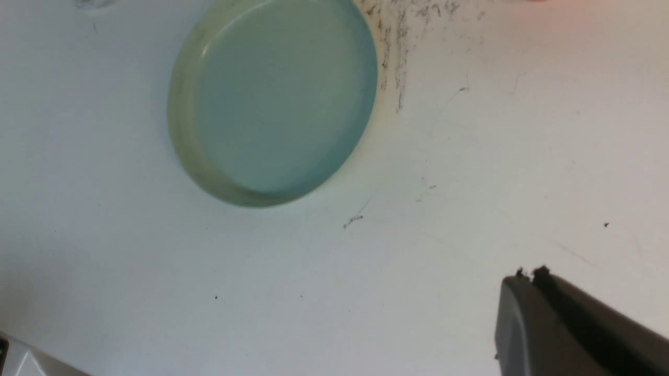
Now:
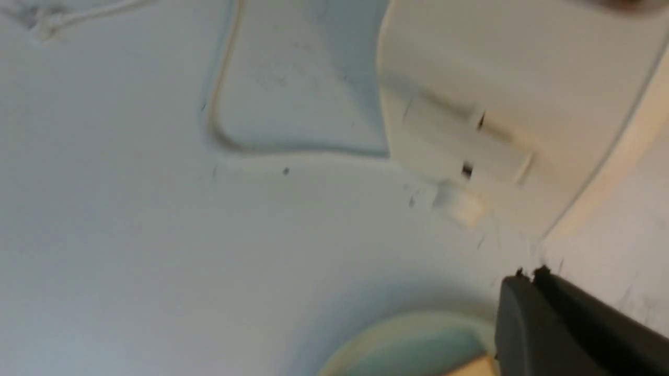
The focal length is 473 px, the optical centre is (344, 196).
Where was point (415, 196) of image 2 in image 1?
out of view
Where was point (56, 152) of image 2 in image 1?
out of view
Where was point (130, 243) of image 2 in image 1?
[52, 114]
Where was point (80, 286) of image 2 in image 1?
[30, 162]
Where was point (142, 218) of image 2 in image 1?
[55, 93]
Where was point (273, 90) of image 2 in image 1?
out of view
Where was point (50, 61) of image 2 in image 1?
out of view
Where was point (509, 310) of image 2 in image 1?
on the gripper
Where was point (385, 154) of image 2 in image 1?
out of view
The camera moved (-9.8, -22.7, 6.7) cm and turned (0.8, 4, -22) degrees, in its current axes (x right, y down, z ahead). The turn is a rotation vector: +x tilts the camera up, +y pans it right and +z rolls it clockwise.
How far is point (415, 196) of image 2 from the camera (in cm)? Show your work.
In image 1: out of view, so can't triangulate
Depth by eye ≈ 35.3 cm
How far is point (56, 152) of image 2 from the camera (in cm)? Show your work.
In image 1: out of view, so can't triangulate
Depth by eye ≈ 44.1 cm
